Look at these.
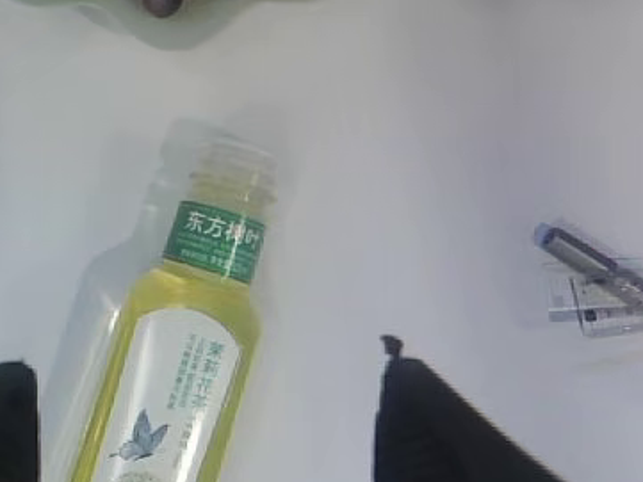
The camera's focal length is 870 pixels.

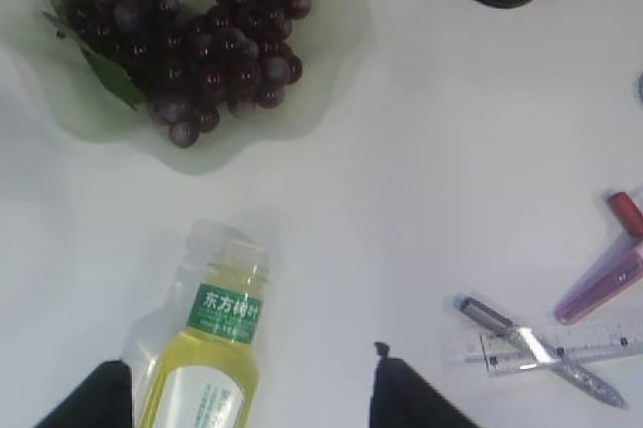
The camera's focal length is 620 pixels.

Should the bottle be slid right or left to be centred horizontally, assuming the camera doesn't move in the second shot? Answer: right
